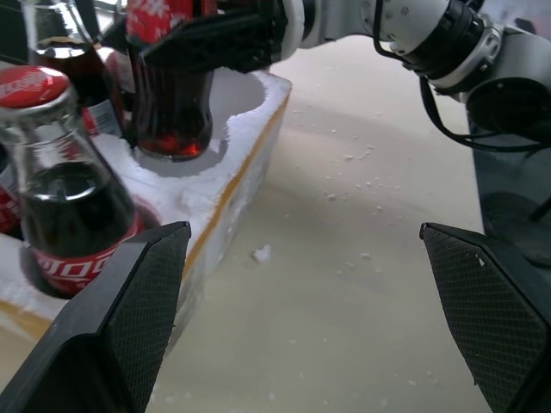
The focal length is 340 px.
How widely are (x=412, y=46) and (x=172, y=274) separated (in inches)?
10.53

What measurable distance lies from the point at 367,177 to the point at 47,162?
31.2 cm

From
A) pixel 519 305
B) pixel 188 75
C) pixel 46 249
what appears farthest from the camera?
pixel 188 75

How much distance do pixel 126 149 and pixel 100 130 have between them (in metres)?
0.02

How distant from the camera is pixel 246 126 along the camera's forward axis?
24.5cm

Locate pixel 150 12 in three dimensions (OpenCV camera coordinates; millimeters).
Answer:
(-62, -98, 167)

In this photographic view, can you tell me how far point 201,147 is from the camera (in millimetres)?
219

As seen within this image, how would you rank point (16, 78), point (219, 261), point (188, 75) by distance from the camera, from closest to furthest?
point (16, 78) < point (188, 75) < point (219, 261)

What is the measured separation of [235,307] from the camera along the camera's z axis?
0.825 feet

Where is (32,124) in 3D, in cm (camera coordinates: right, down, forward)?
(-7.8, -2.7, 10.7)

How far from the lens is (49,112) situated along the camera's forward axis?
0.354 ft

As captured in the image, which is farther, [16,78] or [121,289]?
[16,78]

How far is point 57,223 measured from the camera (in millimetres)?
133

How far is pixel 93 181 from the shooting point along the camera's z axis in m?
0.13

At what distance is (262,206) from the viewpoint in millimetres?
319

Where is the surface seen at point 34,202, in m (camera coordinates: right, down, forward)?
(-0.091, -0.002, 0.127)

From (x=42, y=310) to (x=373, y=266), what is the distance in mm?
240

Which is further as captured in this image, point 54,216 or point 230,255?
point 230,255

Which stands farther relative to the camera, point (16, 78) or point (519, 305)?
point (16, 78)

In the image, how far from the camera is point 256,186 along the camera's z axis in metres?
0.30

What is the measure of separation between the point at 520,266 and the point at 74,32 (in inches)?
9.41

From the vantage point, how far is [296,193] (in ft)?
1.11

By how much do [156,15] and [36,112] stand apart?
9.2 centimetres
